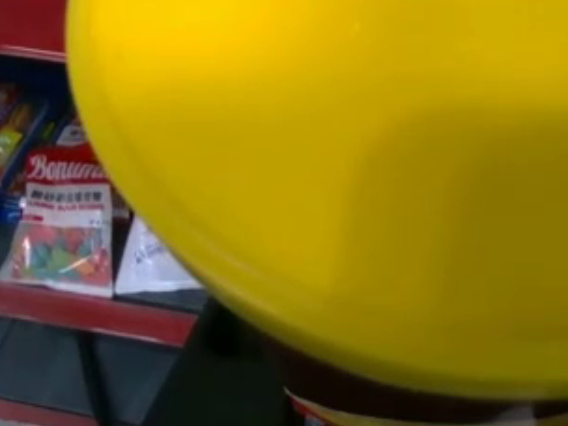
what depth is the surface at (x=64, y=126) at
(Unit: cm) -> 79.8
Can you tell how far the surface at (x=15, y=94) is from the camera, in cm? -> 80.8
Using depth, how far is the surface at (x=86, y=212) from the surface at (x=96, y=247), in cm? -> 4.1
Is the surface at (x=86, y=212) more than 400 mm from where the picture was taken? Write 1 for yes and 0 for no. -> 1
